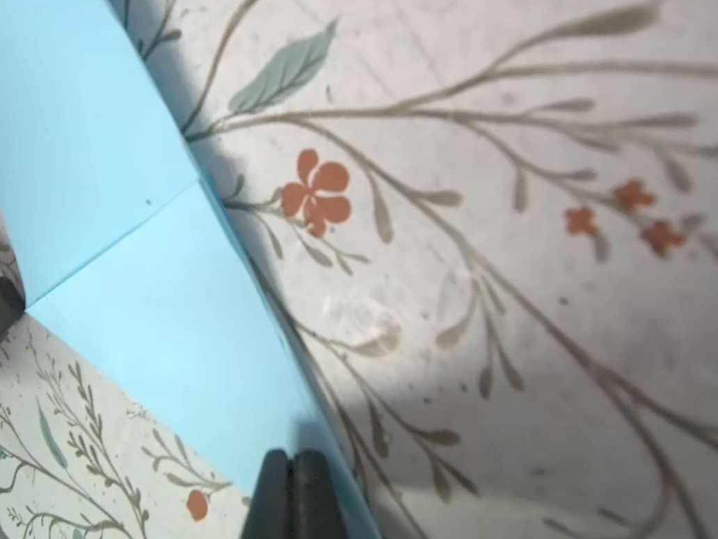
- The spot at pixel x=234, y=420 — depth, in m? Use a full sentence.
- The distance from the camera to the spot at pixel x=234, y=420 is 0.11 meters.
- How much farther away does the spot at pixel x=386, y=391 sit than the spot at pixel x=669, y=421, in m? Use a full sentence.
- The spot at pixel x=386, y=391 is farther from the camera than the spot at pixel x=669, y=421 by 0.02 meters.
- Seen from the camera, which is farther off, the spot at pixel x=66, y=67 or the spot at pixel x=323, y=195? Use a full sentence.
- For the spot at pixel x=66, y=67 versus the spot at pixel x=323, y=195, the deeper object is the spot at pixel x=66, y=67.
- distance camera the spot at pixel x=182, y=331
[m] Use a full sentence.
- In this image, the depth of the spot at pixel x=182, y=331 is roughly 0.11 meters.
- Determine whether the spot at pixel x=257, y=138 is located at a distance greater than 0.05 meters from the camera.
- Yes.
